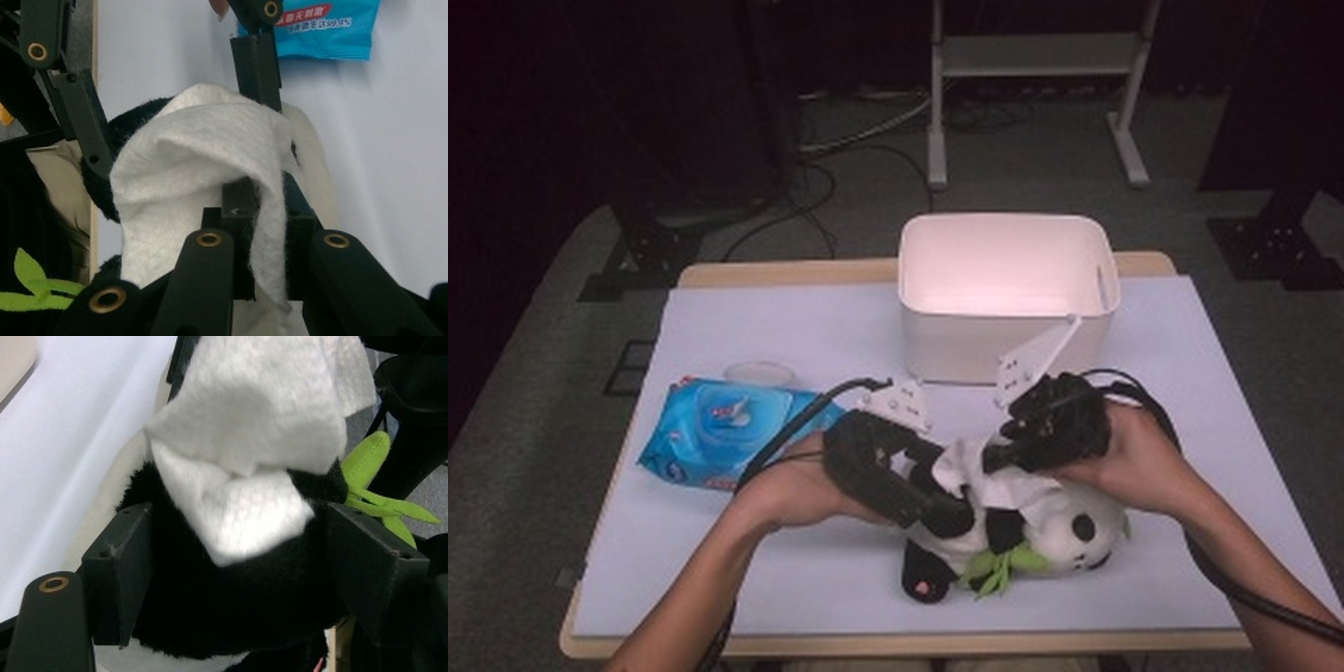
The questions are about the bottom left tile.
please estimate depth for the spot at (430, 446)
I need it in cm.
40.0 centimeters.
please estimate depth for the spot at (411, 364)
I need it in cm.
34.4 centimeters.
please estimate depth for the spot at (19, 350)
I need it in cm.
25.4 centimeters.
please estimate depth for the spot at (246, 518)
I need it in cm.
9.3 centimeters.
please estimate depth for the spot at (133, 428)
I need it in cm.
27.4 centimeters.
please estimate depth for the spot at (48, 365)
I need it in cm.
29.0 centimeters.
